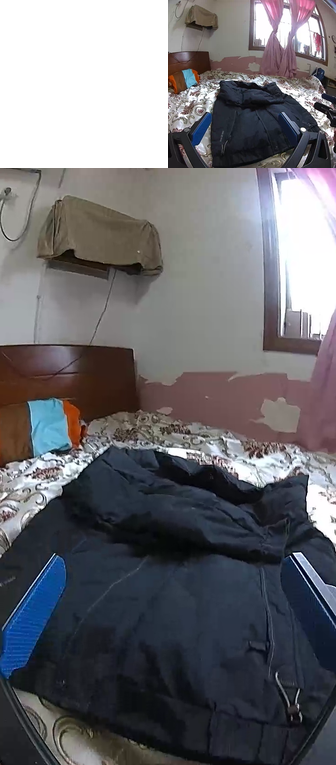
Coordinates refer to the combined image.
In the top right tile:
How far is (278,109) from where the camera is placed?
0.375m

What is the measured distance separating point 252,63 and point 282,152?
1.415 metres

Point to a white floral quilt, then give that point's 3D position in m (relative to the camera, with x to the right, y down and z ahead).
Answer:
[182,106], at (-0.543, 0.163, 0.425)

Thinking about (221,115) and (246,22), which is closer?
(221,115)

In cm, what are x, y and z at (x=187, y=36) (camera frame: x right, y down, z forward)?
(-106.1, -86.4, 84.8)

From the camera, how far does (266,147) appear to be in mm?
195

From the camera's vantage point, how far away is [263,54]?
1.347 meters

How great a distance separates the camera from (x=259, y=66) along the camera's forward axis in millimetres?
1443

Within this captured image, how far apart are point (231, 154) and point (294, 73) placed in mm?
1505

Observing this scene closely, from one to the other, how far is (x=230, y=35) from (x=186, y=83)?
1.210 m

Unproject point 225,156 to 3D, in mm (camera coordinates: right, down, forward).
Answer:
(-69, 206, 147)

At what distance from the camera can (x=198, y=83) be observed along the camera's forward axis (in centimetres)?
94.6

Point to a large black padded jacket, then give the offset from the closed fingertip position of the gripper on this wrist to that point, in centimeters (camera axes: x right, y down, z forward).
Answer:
(254, 116), offset (2.5, 10.3, 21.5)

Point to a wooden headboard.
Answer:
(175, 62)

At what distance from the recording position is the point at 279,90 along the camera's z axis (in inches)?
23.25

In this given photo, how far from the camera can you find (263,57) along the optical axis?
4.456 ft

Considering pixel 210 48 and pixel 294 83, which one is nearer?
pixel 294 83

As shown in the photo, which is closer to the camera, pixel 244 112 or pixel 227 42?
pixel 244 112

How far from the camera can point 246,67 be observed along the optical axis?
1492 millimetres

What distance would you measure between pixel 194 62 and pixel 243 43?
3.134ft
